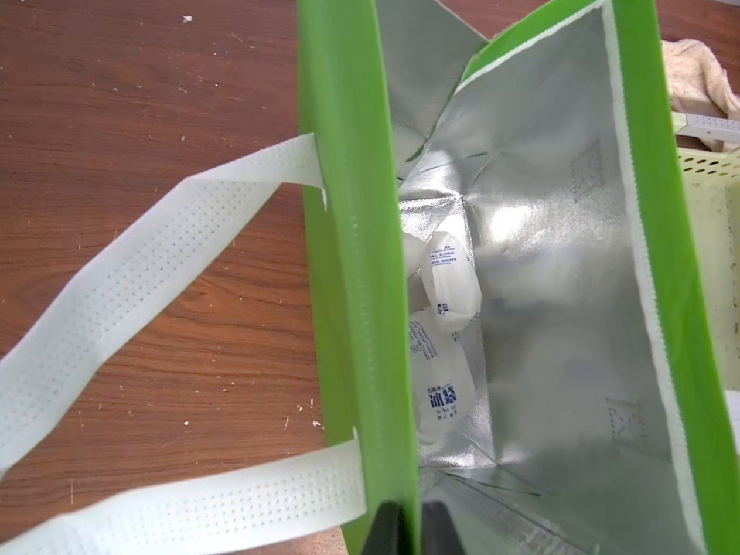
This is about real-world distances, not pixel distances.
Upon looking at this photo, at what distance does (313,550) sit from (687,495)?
28.2 centimetres

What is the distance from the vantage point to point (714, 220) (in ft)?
1.342

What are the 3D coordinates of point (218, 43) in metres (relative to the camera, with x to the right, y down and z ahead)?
(-0.139, -0.203, 0.385)

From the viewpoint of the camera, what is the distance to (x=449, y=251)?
298mm

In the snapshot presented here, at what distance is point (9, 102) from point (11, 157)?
0.149 ft

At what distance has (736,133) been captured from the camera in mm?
329

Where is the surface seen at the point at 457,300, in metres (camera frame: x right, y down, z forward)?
(0.068, 0.018, 0.293)

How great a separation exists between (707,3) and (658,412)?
22.12 inches

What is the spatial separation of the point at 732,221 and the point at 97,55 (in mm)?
654

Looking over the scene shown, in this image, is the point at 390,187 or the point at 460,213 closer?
the point at 390,187

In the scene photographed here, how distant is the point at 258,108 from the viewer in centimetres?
37.9

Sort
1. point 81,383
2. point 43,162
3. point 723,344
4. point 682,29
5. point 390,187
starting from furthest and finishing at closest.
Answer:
point 682,29, point 723,344, point 43,162, point 81,383, point 390,187

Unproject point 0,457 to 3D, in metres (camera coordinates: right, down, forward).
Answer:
(-0.089, 0.041, 0.103)

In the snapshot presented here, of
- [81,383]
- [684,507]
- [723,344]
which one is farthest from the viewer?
[723,344]

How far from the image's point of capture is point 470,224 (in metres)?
0.346

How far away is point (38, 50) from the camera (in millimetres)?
368

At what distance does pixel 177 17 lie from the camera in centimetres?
38.5

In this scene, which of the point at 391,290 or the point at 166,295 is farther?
the point at 166,295

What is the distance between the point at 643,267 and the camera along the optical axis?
0.155 meters

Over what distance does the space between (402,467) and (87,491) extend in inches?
13.46

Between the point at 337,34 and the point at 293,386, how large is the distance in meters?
0.294

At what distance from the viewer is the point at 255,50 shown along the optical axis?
388 mm

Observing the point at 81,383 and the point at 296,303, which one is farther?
the point at 296,303
